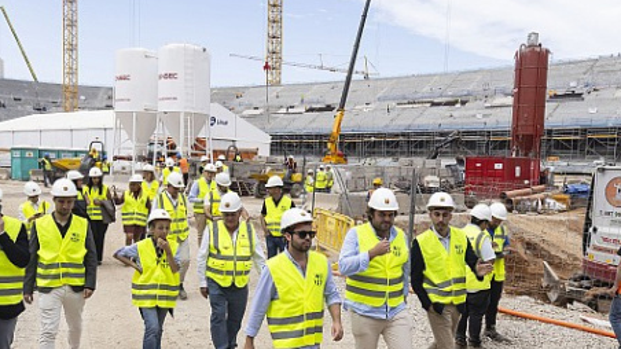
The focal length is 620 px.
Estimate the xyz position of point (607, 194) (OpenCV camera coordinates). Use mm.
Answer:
(4785, 326, 9865)

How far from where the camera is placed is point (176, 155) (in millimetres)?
26956

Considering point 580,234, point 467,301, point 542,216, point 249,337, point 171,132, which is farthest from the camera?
point 171,132

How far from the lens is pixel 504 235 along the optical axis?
7580 mm

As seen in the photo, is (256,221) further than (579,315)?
Yes

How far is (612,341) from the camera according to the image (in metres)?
7.42

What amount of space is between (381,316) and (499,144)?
44.5 meters

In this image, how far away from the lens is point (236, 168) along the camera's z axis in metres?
25.8

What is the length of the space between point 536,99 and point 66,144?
3099cm

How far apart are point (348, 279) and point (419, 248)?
72cm

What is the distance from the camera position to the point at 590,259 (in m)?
9.79

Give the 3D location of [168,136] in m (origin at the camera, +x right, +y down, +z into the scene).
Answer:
(-6.42, -1.68, 28.02)

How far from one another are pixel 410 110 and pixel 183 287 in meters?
48.0

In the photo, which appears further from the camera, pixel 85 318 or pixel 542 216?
pixel 542 216

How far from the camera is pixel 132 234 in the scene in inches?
329

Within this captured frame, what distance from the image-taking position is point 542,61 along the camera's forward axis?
28.1 m

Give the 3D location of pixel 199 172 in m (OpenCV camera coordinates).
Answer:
(-4.15, -0.06, 23.17)

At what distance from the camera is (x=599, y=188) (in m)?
9.96

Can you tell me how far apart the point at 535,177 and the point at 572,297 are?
1641 cm

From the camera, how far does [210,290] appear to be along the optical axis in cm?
594

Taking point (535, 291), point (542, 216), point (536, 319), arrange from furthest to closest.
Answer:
point (542, 216)
point (535, 291)
point (536, 319)

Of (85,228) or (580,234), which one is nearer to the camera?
(85,228)

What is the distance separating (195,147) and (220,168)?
525 inches
